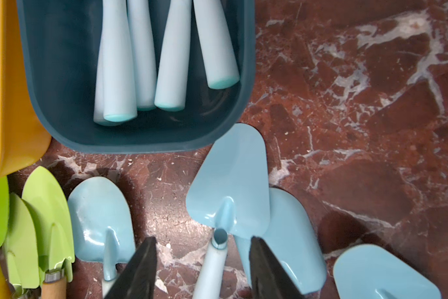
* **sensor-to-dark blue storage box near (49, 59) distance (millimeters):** 176
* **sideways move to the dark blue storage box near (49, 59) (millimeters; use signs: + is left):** 125
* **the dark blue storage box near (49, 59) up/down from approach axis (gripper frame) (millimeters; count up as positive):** 50
